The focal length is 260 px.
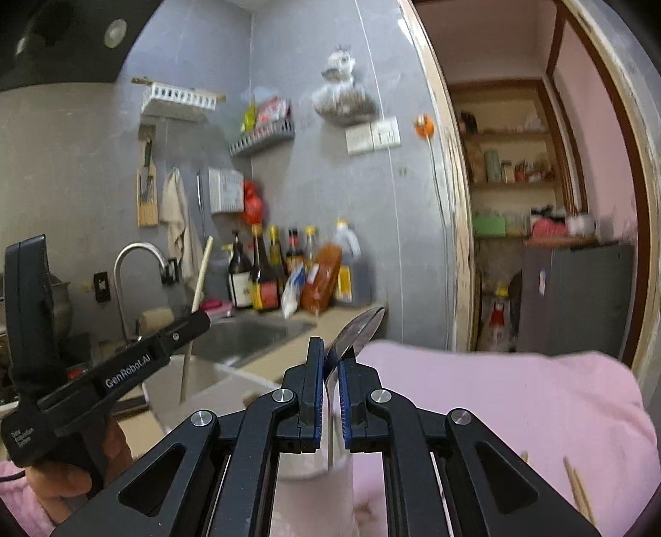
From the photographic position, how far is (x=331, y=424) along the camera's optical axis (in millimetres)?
106

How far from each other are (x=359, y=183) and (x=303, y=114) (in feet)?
1.184

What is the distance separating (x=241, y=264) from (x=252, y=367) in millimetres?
462

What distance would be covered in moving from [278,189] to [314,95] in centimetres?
37.8

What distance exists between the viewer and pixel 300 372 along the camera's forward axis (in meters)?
0.095

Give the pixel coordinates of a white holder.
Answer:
[200, 377]

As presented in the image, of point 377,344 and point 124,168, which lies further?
point 124,168

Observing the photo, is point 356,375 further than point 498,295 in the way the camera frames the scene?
No

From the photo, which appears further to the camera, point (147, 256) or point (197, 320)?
point (147, 256)

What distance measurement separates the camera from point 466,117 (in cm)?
153.5

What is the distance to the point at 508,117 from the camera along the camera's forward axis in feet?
4.607

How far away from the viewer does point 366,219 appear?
770mm

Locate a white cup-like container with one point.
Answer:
(304,469)

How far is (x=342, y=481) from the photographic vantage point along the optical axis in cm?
8.4

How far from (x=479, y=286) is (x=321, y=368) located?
1736 millimetres

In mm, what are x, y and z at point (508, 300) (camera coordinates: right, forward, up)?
(1135, 1374, -191)

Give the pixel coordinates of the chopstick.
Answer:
(201, 273)

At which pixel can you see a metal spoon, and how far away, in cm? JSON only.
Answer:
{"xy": [357, 333], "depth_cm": 12.3}

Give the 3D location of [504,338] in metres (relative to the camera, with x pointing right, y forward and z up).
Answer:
(1.093, 1.335, -0.431)

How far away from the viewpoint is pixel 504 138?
1.464 meters

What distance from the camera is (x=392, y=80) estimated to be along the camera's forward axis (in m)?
0.638
